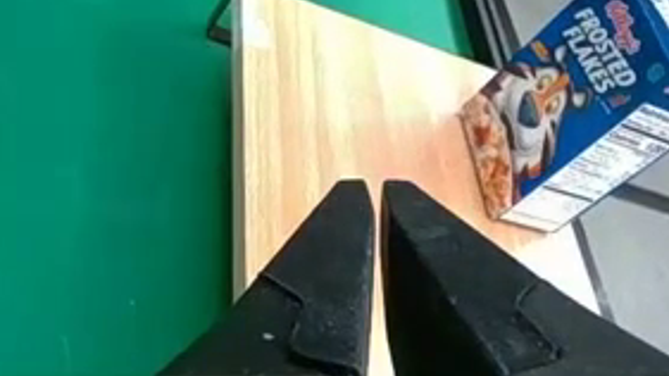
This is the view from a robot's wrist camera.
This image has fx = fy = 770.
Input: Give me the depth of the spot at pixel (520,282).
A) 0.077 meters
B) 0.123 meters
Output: A
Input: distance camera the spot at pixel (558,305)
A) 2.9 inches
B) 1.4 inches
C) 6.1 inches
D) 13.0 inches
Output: A
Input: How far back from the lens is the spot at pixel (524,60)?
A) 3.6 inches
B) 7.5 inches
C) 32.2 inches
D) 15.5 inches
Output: D
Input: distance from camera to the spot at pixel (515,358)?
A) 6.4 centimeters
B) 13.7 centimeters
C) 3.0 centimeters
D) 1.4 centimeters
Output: A
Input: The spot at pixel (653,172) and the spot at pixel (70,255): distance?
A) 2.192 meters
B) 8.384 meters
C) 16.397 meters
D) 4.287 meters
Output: A
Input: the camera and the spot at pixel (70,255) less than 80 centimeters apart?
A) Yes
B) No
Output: A
